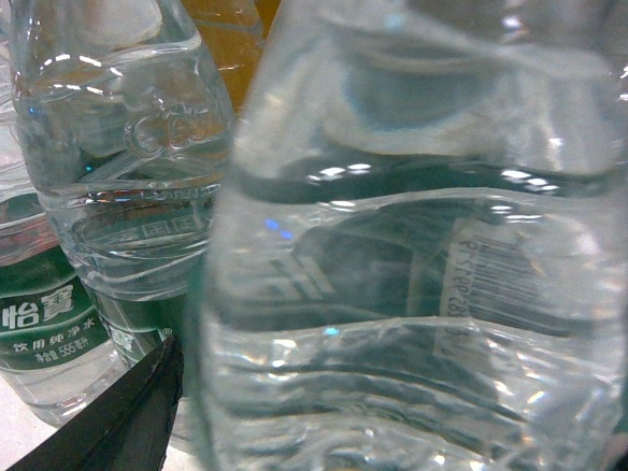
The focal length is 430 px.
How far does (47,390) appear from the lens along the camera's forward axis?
183mm

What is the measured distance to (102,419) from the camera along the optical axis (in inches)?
2.82

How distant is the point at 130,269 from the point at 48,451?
2.69 inches

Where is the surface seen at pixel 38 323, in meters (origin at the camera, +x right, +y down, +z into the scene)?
(-0.103, 0.033, 0.159)

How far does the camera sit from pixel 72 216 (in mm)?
124

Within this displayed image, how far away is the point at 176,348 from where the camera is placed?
9.7 centimetres

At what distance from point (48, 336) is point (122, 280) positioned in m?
0.062

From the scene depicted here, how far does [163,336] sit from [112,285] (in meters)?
0.023

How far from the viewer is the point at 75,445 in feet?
0.217

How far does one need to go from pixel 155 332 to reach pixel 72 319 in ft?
0.171

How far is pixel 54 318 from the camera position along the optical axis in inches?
6.38

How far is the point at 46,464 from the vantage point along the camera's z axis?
0.063 meters

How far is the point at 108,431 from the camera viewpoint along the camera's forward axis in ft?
0.227

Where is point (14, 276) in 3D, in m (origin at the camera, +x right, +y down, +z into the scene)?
(-0.102, 0.014, 0.147)

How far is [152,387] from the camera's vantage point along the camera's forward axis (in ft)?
0.270

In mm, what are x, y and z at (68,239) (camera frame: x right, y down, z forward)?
(-75, 1, 132)
